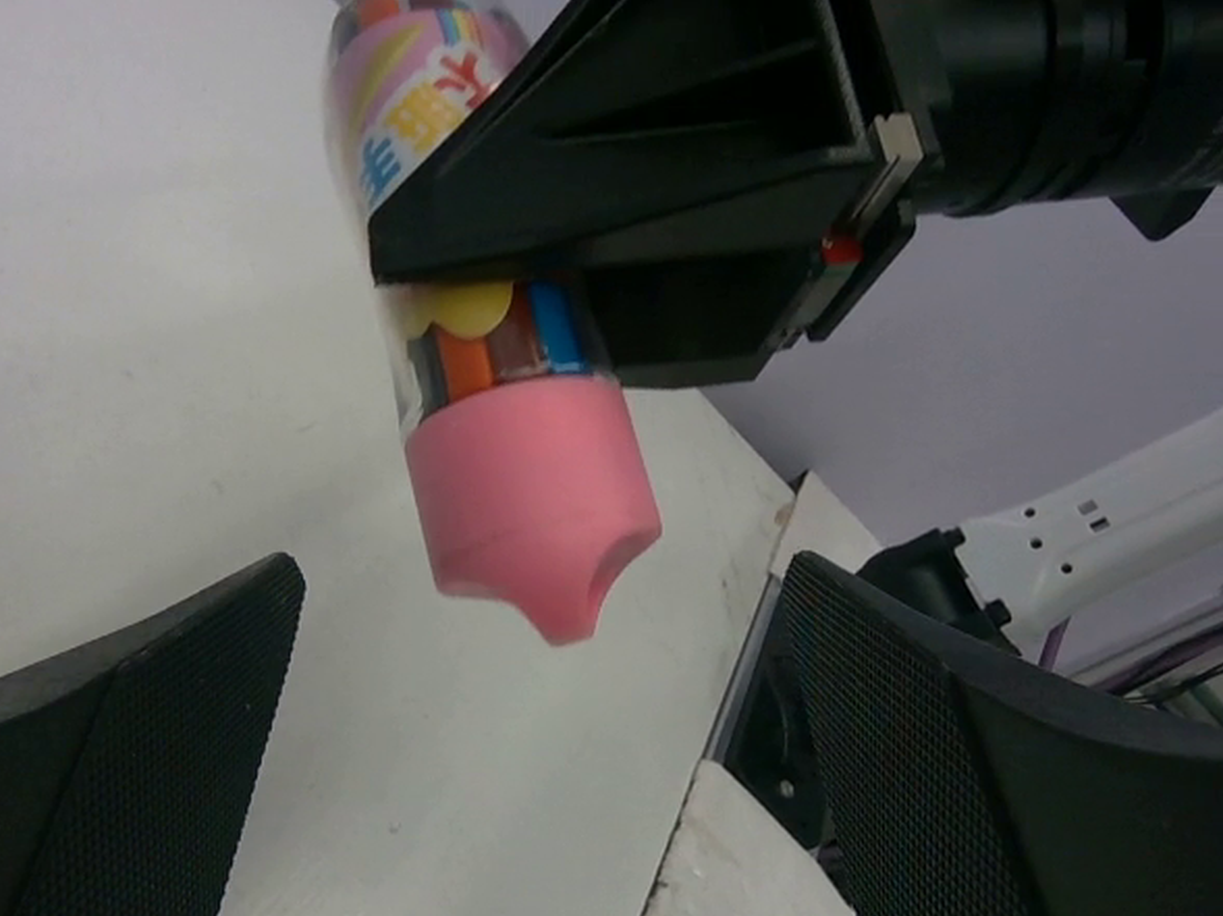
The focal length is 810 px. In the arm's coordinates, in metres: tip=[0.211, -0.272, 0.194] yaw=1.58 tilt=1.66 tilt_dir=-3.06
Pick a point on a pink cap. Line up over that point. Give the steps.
Pink cap: pixel (524, 495)
Spot straight below the gripper: (532, 613)
Offset right in the image ≈ -0.018 m
Offset up in the image ≈ -0.001 m
Image right, in the arm's axes = (cos(yaw), sin(yaw)) = (cos(1.58), sin(1.58)) = (-0.009, 1.000)
Image up, in the arm's axes = (-sin(yaw), cos(yaw)) = (-1.000, -0.009)
Move = offset right × image right + offset up × image up = -0.018 × (-0.009, 1.000) + (-0.001) × (-1.000, -0.009) = (0.001, -0.018) m
New position = tip + move = (0.211, -0.272) + (0.001, -0.018) = (0.212, -0.290) m
Distance to move = √(0.001² + (-0.018)²) = 0.018 m
Lined up to begin with (within 0.02 m)? 0.018 < 0.02, so yes
